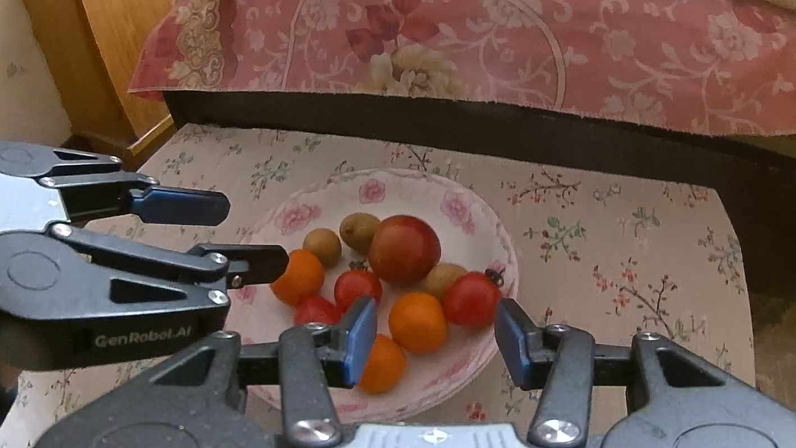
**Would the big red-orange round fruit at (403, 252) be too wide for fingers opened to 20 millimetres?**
Yes.

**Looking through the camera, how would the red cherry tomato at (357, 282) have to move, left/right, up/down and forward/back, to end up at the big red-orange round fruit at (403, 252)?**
Right: 26 millimetres, up: 17 millimetres, forward: 5 millimetres.

